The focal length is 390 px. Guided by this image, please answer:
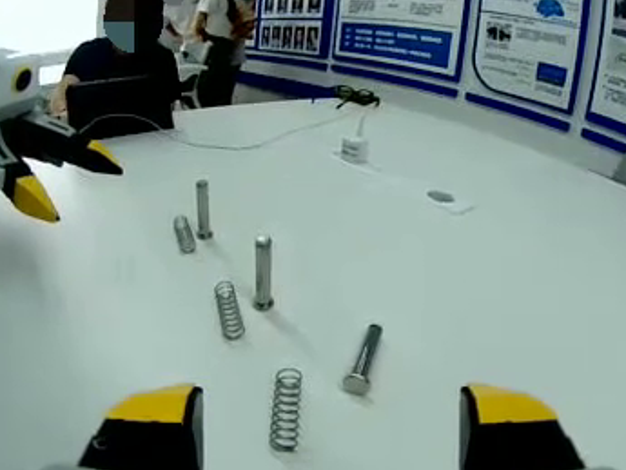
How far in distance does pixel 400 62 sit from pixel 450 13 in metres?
0.542

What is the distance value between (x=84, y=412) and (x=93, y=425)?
0.012 m

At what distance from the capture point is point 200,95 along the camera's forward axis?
239.8 centimetres

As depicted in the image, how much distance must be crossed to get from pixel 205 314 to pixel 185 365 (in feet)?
0.170

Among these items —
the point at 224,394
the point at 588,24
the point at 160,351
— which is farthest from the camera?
the point at 588,24

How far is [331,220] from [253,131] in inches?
15.86

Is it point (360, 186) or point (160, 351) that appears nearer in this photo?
point (160, 351)

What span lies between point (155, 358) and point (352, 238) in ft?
0.770

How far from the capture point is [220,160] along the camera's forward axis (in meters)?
0.582

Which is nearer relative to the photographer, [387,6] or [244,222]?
[244,222]

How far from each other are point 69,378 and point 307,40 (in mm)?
3414

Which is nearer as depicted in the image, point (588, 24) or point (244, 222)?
point (244, 222)

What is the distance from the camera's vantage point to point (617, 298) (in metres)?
0.311

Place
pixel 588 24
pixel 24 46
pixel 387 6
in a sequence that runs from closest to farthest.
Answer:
pixel 588 24, pixel 387 6, pixel 24 46

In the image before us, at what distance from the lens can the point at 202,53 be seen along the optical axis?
2.348m

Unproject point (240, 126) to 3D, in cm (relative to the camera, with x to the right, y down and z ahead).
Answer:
(-15.8, -23.2, 78.9)

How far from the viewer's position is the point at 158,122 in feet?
2.386

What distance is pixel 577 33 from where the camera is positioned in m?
1.450

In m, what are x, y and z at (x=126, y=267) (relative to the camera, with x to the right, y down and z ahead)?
(-0.167, 0.031, 0.313)

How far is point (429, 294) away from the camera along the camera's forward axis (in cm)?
31.6

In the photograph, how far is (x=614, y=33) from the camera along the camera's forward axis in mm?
1290

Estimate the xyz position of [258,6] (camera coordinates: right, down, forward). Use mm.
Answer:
(-605, -2397, 3493)

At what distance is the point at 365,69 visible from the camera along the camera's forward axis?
2.699 metres
